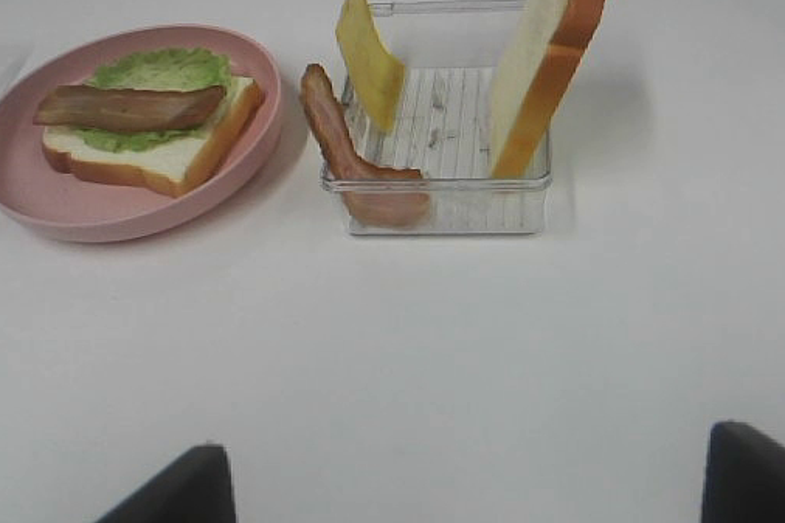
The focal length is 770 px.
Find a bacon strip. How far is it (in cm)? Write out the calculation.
Pixel: (121, 112)
Opposite edges: (38, 109), (214, 109)
Size in the image = 214 - 38 = 176 px
Real size ≈ 12.3 cm
Distance from the camera = focal length · real size / size in the image = 770 · 12.3 / 176 = 53.8 cm
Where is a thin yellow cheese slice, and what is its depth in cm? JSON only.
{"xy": [377, 73], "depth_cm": 54.4}
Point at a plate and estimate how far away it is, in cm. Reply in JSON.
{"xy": [67, 207], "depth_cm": 51.0}
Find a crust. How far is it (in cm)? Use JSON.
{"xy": [225, 135], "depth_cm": 52.8}
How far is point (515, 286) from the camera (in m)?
0.448
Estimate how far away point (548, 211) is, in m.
0.484
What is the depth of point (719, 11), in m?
0.608
